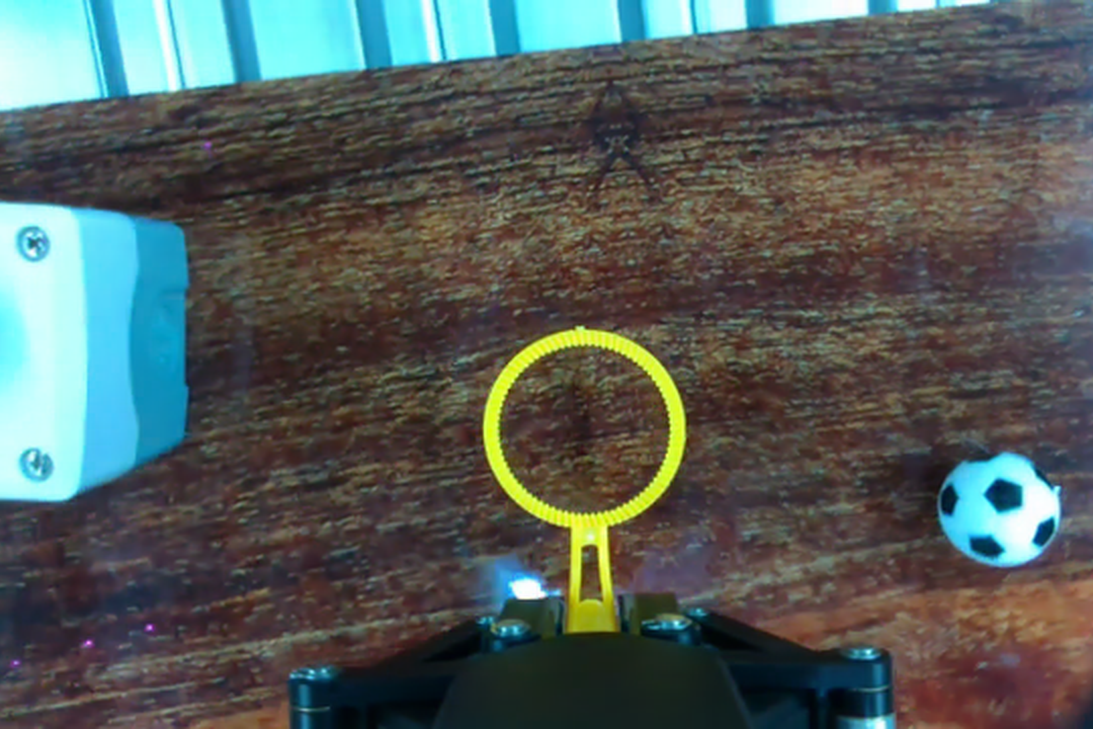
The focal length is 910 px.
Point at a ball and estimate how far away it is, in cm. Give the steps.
Location: (1000, 499)
Edge pixels: (998, 456), (998, 565)
Size in pixels = 565 - 456 = 109 px
Actual size ≈ 3.3 cm
Distance from the camera = focal length × actual size / size in pixels = 910 × 3.3 / 109 = 27.6 cm
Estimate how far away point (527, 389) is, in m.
0.293
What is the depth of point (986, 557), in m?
0.284
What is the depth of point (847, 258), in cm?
29.7
